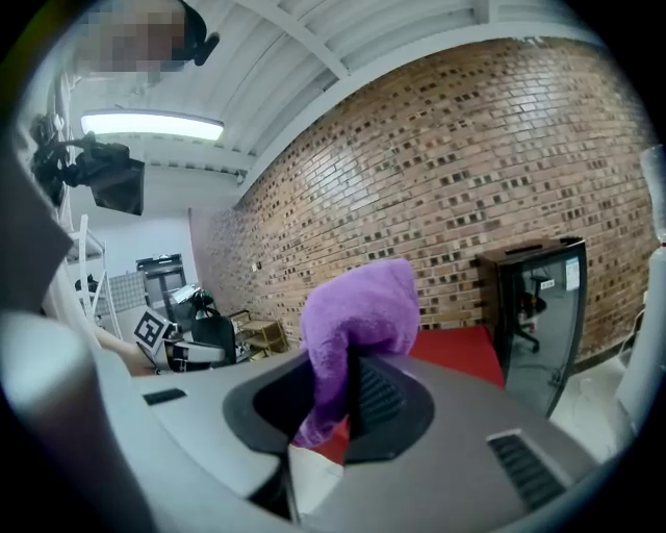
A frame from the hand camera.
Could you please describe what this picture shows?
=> A gripper holds a fuzzy purple cloth in a room with a patterned brick wall, a dark glass-fronted cabinet and a white ceiling with a bright light.
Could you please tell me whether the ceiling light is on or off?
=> The ceiling light is on.
Need depth of point column 185, row 257 from the camera. Reply in plain English.
=> As far as I can tell, point column 185, row 257 is 453.0 cm from the camera.
Which is farther away in this picture, point column 414, row 145 or the cloth seen at column 358, row 318? Reply in plain English.
=> In terms of distance to the camera, between point column 414, row 145 and the cloth seen at column 358, row 318 the larger belongs to point column 414, row 145.
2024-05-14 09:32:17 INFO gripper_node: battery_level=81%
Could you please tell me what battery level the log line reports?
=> The log line reports a battery level of 81%.
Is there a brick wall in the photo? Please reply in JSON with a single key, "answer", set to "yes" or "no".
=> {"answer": "yes"}
Need depth of point column 249, row 285 from the camera. Reply in plain English.
=> Point column 249, row 285 has a depth from the camera of 224.3 cm.
